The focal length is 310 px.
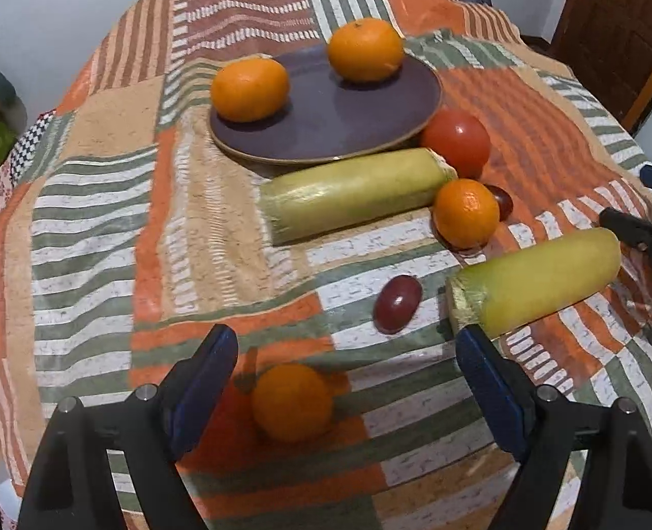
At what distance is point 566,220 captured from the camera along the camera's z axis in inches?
6.08

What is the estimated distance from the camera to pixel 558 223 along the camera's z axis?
155 mm

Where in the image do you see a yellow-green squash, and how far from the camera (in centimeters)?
(535,282), 11.6 centimeters

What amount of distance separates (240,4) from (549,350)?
476mm

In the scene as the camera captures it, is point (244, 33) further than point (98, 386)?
Yes

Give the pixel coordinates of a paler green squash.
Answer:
[355, 193]

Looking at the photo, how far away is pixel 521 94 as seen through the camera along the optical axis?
0.224m

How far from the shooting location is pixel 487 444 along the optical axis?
0.105 m

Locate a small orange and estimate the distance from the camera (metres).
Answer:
(291,401), 0.113 metres

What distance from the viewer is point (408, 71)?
0.234 meters

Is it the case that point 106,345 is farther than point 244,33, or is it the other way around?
point 244,33

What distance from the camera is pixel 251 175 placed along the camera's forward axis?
200mm

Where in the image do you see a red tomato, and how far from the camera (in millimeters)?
(457, 142), 165 millimeters

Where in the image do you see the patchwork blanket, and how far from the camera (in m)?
(92, 220), 0.199 m

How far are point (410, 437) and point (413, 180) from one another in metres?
0.129

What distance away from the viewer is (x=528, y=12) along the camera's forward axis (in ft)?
3.757

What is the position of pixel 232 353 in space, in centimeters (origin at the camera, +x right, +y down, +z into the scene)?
(-3.4, 3.2, 10.6)

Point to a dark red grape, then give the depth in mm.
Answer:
(398,303), 138 mm

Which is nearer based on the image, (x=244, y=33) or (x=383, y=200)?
(x=383, y=200)

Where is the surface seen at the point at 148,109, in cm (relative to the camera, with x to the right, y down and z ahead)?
(-19.1, -15.8, 26.1)

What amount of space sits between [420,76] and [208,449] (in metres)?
0.302

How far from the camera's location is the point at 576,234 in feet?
0.414

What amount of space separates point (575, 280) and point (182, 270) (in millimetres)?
215
